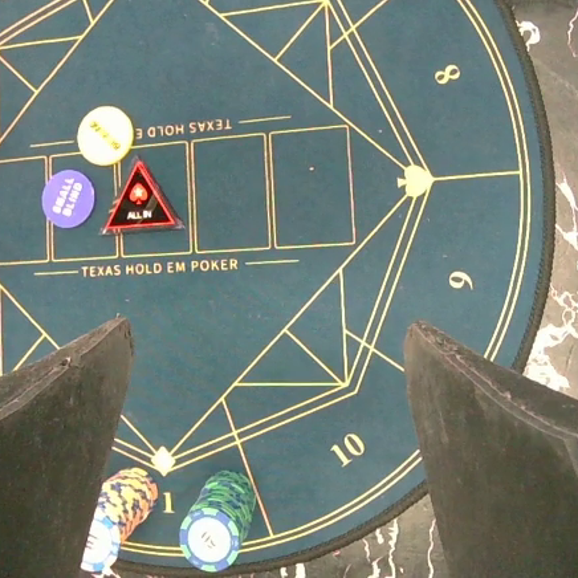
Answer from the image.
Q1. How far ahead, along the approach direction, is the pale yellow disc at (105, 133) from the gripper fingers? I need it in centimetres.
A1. around 27.5 cm

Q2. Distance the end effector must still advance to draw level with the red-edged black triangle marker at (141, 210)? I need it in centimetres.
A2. around 21.7 cm

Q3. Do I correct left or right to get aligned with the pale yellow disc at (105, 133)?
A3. left

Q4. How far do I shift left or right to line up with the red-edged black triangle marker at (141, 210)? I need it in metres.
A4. 0.100 m to the left

